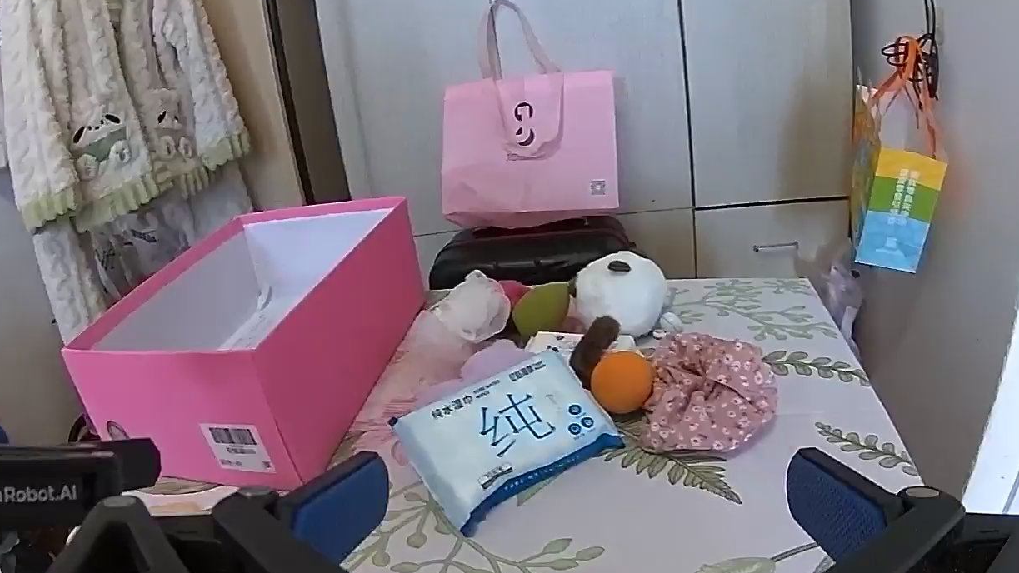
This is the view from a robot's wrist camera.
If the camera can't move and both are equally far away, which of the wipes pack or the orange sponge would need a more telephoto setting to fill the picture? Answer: The orange sponge
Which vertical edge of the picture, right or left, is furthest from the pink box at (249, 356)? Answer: Right
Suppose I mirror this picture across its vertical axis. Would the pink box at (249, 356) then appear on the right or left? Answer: Right
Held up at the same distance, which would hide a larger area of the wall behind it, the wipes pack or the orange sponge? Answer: The wipes pack
